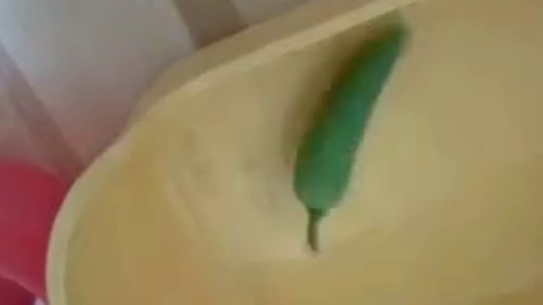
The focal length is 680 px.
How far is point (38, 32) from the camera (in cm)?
17.3
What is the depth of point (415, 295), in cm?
23.4
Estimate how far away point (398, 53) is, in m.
0.188
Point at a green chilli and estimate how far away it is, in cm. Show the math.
Pixel: (342, 120)
Edges: (311, 119), (362, 139)
Size in pixels = sqrt((362 - 311)^2 + (139 - 119)^2) = 55 px
Actual size: about 1.5 cm
Depth = focal length * actual size / size in pixels = 680 * 1.5 / 55 = 18.5 cm
